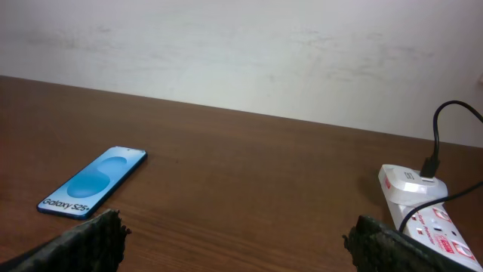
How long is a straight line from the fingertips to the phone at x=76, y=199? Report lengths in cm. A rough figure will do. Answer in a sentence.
I'd put it at 32 cm.

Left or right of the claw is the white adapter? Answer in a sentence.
I'm going with right.

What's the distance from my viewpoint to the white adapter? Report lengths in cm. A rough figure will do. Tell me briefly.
Depth: 32 cm.

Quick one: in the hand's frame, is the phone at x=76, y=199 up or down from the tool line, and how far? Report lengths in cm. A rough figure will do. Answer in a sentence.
The gripper should go 14 cm down.

